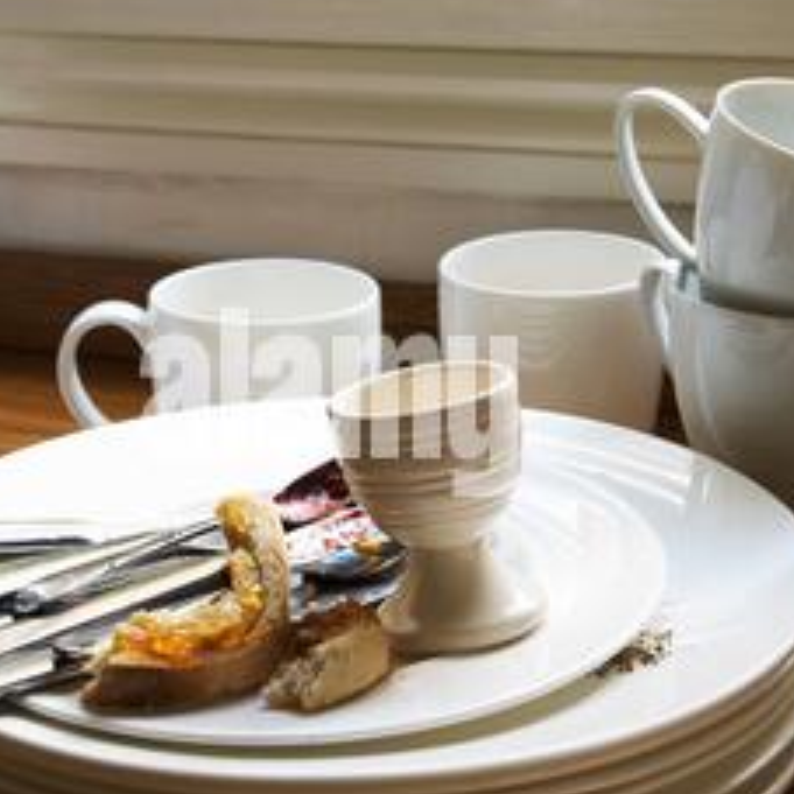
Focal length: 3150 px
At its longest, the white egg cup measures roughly 3 inches.
